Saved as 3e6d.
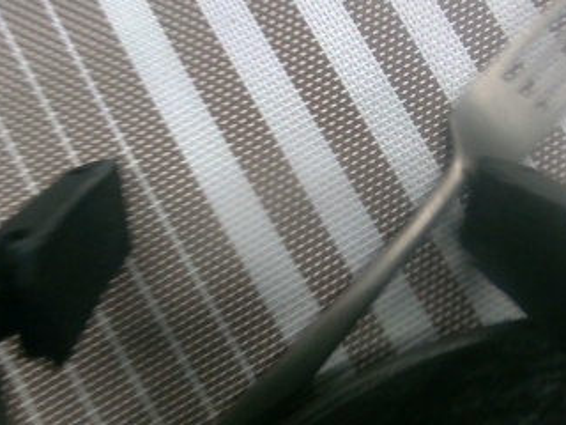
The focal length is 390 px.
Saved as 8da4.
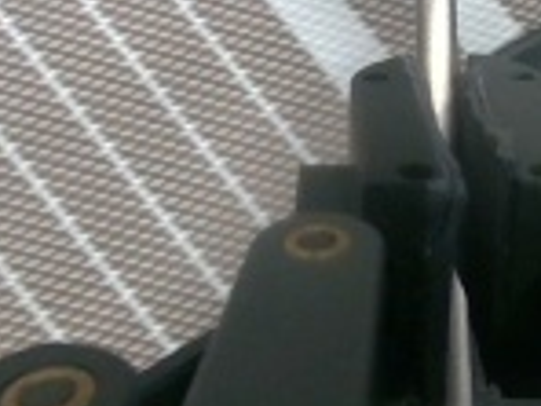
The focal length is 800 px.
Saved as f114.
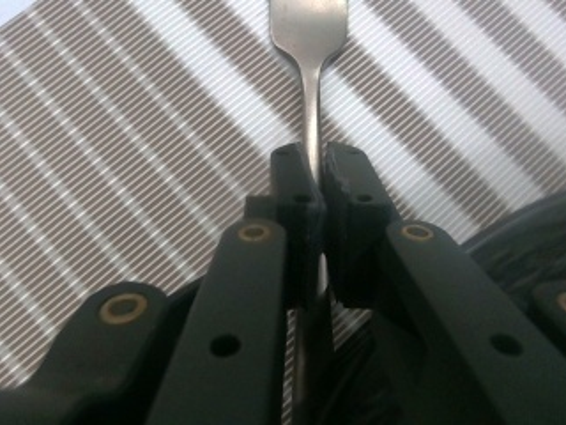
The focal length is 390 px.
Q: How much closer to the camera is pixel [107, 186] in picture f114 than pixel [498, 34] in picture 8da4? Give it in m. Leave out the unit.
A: 0.031
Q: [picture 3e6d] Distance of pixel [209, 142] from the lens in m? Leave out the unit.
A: 0.096
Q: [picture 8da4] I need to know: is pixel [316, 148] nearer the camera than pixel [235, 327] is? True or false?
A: false
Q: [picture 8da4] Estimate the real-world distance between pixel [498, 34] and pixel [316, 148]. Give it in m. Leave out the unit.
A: 0.039
